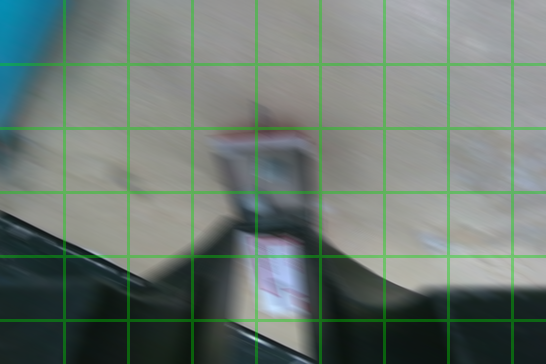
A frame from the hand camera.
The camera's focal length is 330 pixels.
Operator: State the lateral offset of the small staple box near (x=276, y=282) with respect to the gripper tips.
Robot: Right by 0.5 cm.
